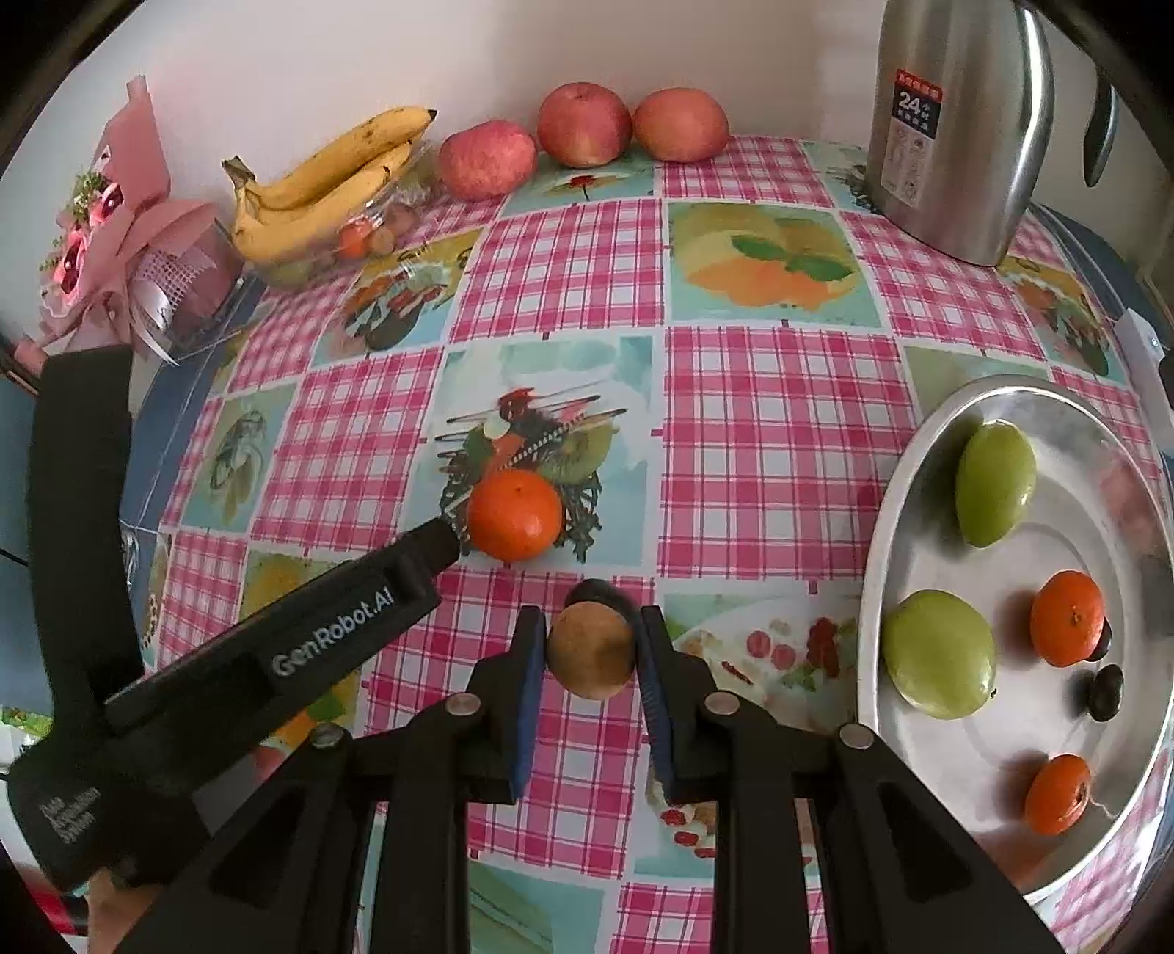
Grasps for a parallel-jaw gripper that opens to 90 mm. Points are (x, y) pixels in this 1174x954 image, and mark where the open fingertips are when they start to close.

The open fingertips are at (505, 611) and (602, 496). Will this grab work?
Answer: No

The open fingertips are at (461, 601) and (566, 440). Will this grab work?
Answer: Yes

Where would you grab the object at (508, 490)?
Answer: [[475, 579], [572, 473]]

